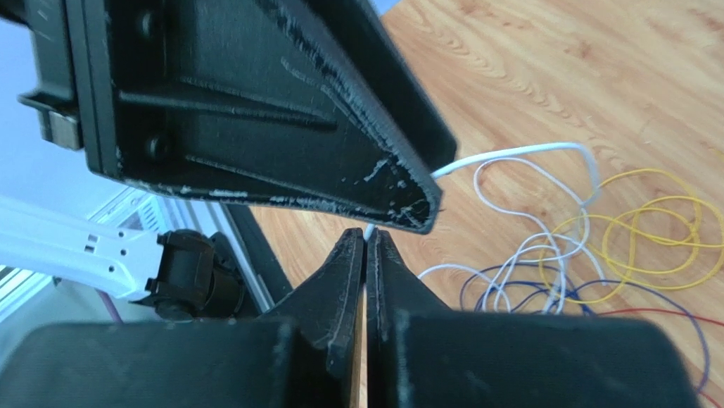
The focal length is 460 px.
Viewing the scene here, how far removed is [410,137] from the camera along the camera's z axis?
0.141 m

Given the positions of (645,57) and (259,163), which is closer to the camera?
(259,163)

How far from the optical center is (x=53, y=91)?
4.27 inches

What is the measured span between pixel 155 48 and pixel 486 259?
434 mm

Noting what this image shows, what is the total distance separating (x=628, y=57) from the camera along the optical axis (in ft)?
1.704

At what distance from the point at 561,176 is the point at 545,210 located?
4.3 centimetres

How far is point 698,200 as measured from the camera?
1.401ft

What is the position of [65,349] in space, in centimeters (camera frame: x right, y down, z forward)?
(-2.2, 1.1, 3.4)

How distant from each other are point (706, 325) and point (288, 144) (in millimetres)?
436

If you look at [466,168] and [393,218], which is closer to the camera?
[393,218]

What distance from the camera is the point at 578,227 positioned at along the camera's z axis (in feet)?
1.518

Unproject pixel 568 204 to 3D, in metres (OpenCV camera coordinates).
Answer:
(0.218, 0.000, 0.478)

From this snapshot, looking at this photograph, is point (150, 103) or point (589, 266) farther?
point (589, 266)

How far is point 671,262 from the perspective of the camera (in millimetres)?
418

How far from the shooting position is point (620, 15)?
547 mm

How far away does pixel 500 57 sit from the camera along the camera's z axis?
1.934 feet

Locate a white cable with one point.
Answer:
[532,149]

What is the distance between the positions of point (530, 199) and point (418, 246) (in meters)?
0.135
